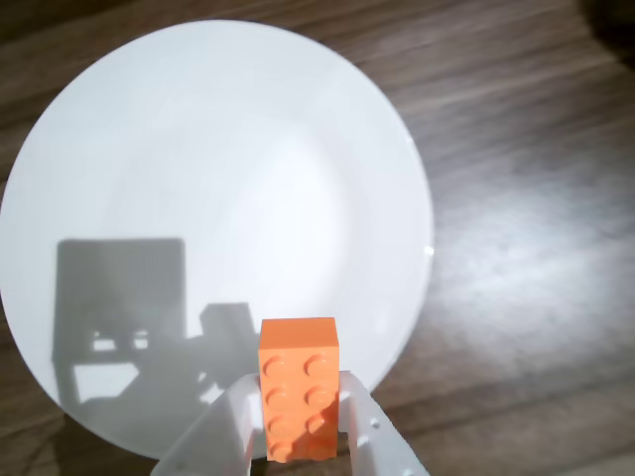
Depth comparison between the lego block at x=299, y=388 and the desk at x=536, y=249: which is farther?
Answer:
I'd go with the desk.
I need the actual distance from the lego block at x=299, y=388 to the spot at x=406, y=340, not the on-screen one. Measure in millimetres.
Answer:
Just about 67 millimetres.
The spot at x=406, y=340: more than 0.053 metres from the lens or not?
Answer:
yes
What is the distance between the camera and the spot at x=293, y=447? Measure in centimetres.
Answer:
The depth is 8.6 centimetres.
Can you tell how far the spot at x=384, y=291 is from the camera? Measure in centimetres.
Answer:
14.3 centimetres, roughly.
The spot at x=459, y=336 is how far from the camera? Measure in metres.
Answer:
0.144 metres.
